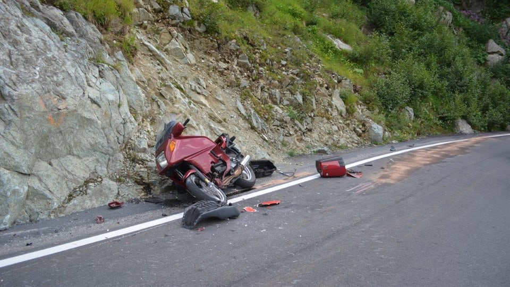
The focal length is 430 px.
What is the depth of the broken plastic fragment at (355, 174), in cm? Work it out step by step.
Opposite edges: (346, 172), (362, 175)
Physical span ~ 33.9 cm
Span in pixels = sqrt((362 - 346)**2 + (175 - 172)**2) = 16 px
Distance = focal length * physical span / span in pixels = 430 * 33.9 / 16 = 911.1 cm
